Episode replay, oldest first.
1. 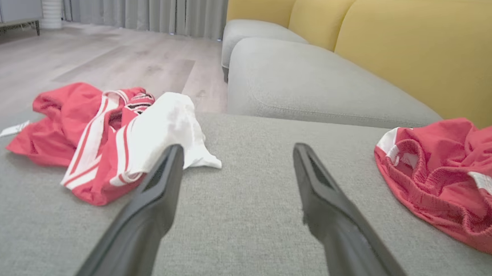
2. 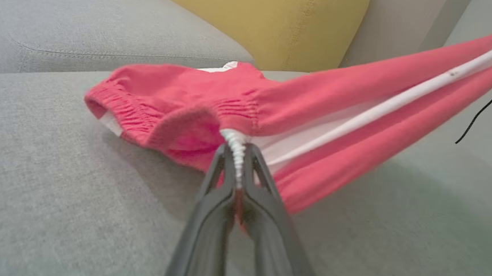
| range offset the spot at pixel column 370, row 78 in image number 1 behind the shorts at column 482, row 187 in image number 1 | 722 mm |
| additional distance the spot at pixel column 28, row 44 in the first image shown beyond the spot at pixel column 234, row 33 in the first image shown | 285 mm |
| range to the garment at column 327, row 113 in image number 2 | 142 mm |
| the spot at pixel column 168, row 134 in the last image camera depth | 159 mm |
